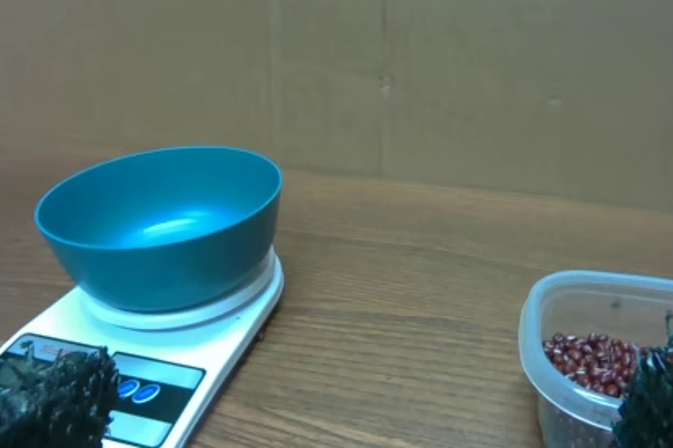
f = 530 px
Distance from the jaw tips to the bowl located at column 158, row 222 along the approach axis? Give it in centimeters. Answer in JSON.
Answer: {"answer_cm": 32.3}
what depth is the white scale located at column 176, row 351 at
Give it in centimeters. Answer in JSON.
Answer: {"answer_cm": 34.2}
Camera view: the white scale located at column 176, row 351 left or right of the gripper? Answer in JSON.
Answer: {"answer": "left"}
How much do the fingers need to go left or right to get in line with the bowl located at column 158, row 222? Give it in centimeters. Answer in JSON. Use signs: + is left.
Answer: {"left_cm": 18.5}
